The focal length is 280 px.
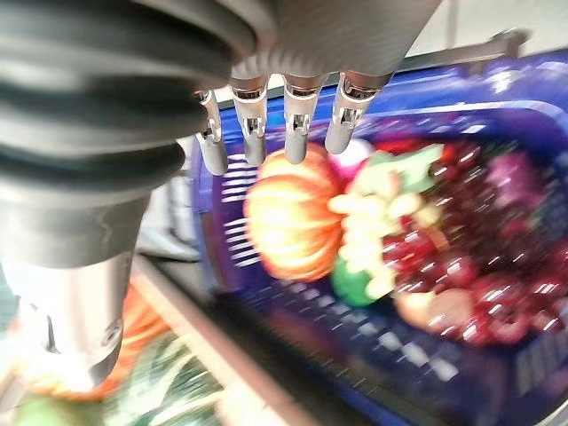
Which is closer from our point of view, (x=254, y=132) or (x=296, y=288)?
(x=254, y=132)

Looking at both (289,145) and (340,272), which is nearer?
(289,145)

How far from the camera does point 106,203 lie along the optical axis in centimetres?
5.4

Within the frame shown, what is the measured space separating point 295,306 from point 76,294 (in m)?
0.370

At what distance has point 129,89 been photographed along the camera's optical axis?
0.046 meters

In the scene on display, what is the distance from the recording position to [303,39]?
0.067 meters

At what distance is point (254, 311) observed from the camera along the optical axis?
1.355 ft

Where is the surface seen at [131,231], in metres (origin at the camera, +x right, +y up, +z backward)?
(-0.032, 0.000, -0.065)

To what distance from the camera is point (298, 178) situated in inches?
13.64

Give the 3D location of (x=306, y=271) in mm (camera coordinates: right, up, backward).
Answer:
(49, -56, -374)

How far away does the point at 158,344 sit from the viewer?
0.379 m

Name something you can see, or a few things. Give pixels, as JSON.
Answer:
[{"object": "pumpkin", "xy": [294, 222]}]

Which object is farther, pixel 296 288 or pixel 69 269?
pixel 296 288

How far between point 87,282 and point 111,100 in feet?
0.144

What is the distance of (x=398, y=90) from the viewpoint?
0.198m

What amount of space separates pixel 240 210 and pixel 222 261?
0.288 feet

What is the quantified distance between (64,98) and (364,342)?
1.210 ft

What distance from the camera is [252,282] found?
1.519 ft
